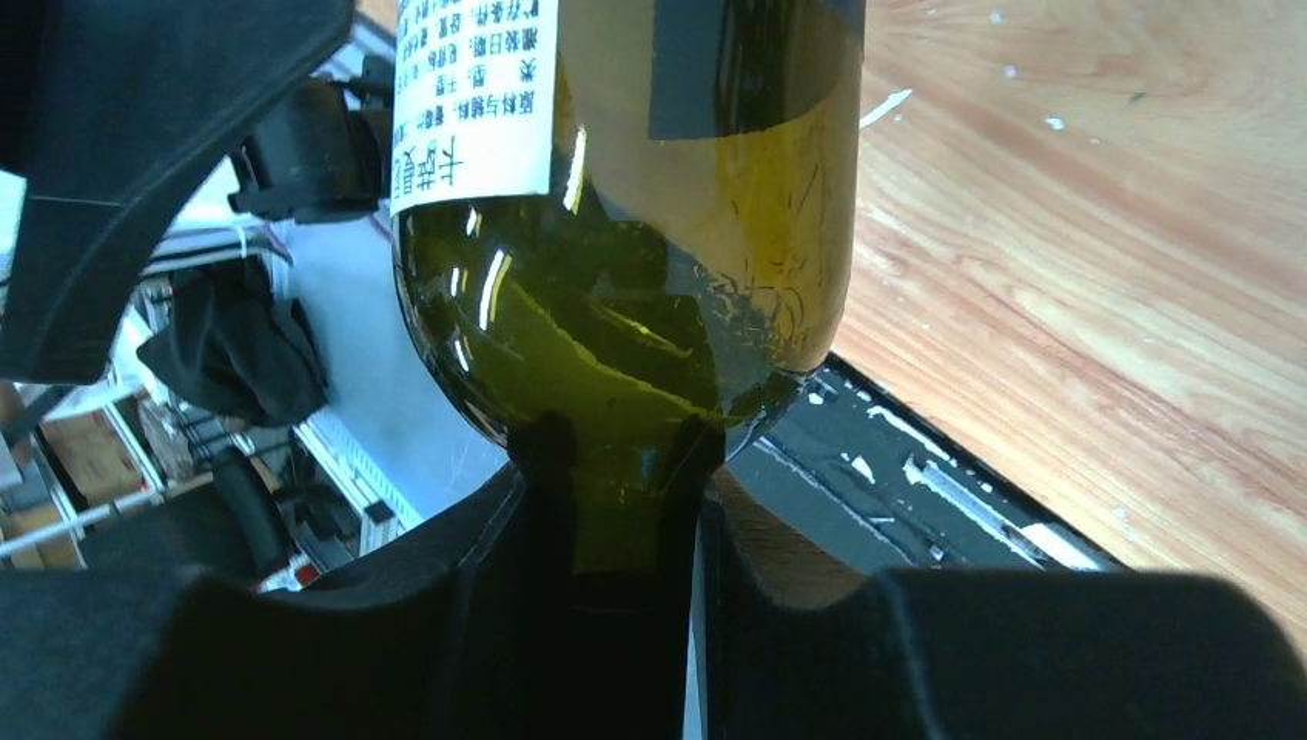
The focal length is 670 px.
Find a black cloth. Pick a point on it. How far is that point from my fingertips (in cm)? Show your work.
Where the fingertips would meet: at (620, 453), depth: about 14.9 cm
Black cloth: at (233, 355), depth: about 76.1 cm
Forward = object depth - fingertip depth = 76.1 - 14.9 = 61.2 cm
Right of the fingertips: about -47.3 cm
Down from the fingertips: about -3.2 cm
Distance = sqrt(forward^2 + right^2 + down^2) = sqrt(61.2^2 + (-47.3)^2 + (-3.2)^2) = 77.4 cm
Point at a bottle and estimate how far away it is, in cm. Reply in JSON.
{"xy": [623, 219], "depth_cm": 7.6}
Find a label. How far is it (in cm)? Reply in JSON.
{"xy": [473, 47], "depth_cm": 7.7}
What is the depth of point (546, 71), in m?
0.075
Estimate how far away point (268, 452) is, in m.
2.967
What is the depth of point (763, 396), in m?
0.088
